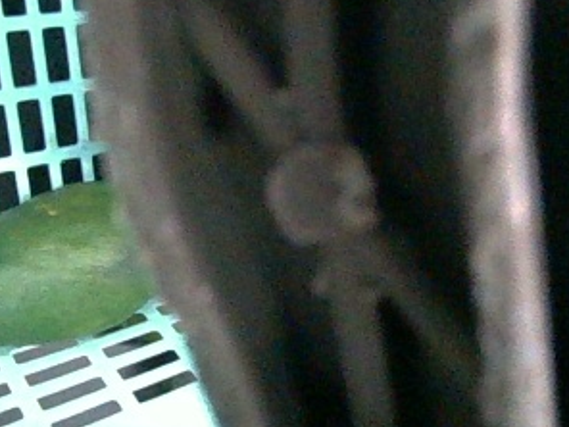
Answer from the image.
In this image, the depth of the avocado @ (41, 270) is roughly 0.29 meters.
The camera sees the point at (43, 120) at a depth of 0.31 meters.
The camera depth at the point at (72, 77) is 0.31 meters.
The z-distance from the camera to the point at (18, 287) is 0.29 meters.
The camera sees the point at (325, 170) at a depth of 0.07 meters.
The point at (18, 287) and the avocado @ (41, 270) sit about 0.01 meters from each other.
